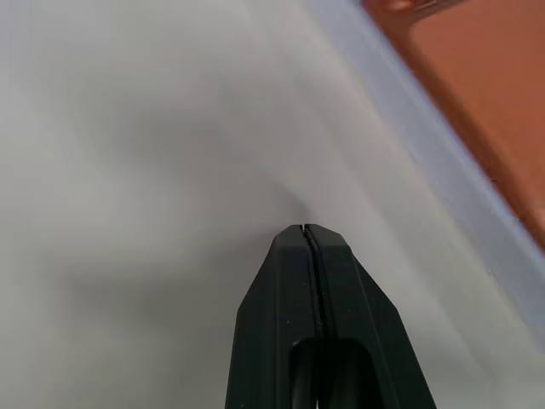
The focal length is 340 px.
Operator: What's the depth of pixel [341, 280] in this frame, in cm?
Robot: approx. 6.7 cm
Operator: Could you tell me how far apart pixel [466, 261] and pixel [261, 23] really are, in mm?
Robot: approx. 109 mm
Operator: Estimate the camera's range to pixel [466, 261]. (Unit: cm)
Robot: approx. 10.8 cm
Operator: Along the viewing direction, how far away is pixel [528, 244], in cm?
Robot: approx. 10.2 cm
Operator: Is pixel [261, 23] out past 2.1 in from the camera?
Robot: yes
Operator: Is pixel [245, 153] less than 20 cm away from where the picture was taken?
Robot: yes
